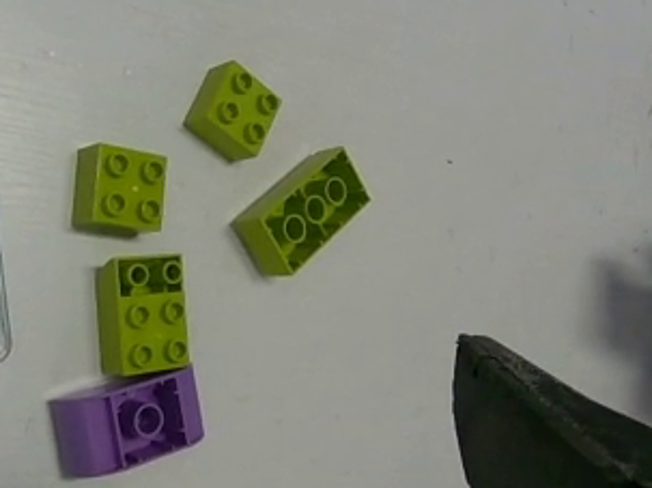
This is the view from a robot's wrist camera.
Can you confirm whether the lime-green brick located at (140, 291) is wider than 2 cm? True or false?
True

The lime-green lego located at (302, 211) is fixed in place; which horizontal direction should the purple lego located at (117, 426) be shifted to reach it?
Right

To reach the lime-green brick located at (140, 291) in this image, which way should the purple lego located at (117, 426) go vertically?
Up

